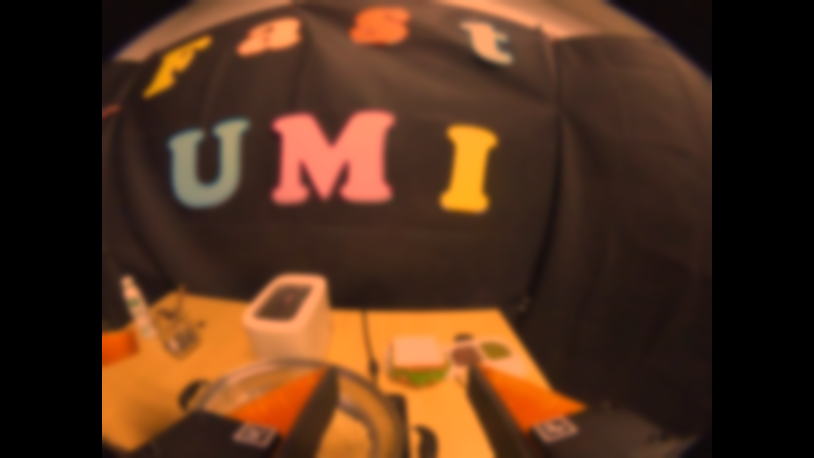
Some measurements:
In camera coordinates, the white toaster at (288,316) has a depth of 15.8in.
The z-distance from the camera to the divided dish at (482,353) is 18.8in.
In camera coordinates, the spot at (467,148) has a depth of 31.0in.
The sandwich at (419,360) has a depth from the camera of 17.0in.
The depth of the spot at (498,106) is 30.5in.
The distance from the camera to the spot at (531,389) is 3.6in.
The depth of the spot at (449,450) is 9.6in.
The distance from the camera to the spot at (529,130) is 31.7in.
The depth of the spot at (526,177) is 32.9in.
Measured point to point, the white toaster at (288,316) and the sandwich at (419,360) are 10.2in apart.
